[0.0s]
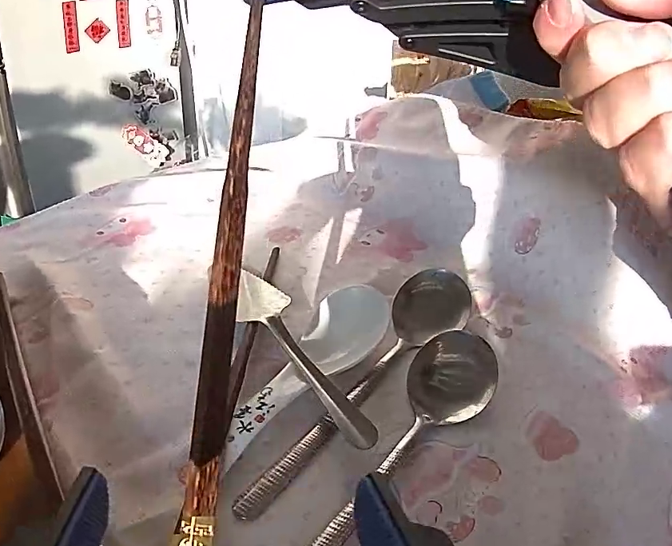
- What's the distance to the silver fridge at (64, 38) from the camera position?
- Estimated at 67.9 centimeters.
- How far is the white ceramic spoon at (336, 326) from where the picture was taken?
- The camera is 25.1 centimeters from the white ceramic spoon at (336, 326).
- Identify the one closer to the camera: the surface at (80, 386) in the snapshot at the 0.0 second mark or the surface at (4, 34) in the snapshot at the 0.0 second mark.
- That's the surface at (80, 386) in the snapshot at the 0.0 second mark.
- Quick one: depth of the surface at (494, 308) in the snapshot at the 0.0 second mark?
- I'd say 30.6 centimeters.
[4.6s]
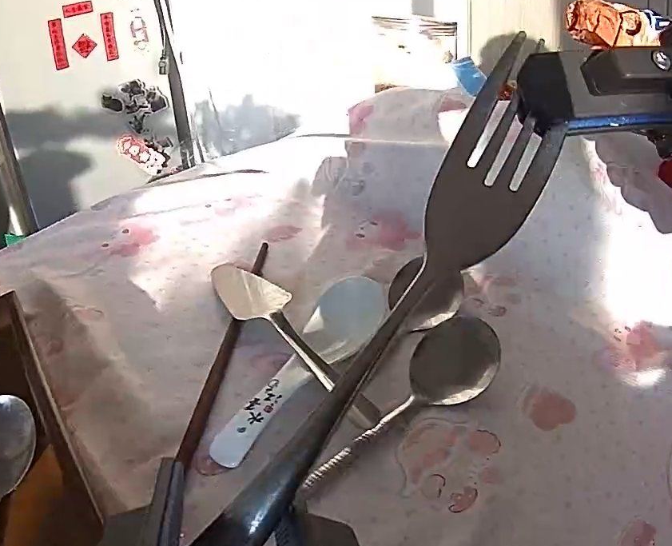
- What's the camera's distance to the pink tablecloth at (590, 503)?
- About 18.7 centimeters.
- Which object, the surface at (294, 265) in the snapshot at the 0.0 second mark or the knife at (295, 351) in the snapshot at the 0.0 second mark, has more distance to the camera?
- The surface at (294, 265) in the snapshot at the 0.0 second mark is more distant.
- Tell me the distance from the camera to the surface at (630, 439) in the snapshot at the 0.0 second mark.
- Close to 22.3 centimeters.
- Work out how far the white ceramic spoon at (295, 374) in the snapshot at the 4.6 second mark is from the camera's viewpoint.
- Estimated at 23.6 centimeters.
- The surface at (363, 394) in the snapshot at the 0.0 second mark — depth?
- Its depth is about 23.1 centimeters.
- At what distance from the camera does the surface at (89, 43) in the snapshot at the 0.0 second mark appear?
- It's roughly 71.9 centimeters from the lens.
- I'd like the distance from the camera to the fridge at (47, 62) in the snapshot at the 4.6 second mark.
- Around 68.6 centimeters.
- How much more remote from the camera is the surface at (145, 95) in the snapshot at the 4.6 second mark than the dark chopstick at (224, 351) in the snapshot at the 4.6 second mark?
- Roughly 61.9 centimeters.
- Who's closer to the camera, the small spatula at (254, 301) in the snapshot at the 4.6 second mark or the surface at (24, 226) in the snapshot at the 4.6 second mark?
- The small spatula at (254, 301) in the snapshot at the 4.6 second mark is nearer.
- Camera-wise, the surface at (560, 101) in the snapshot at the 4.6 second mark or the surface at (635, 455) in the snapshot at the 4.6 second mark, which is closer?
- The closer one is the surface at (560, 101) in the snapshot at the 4.6 second mark.
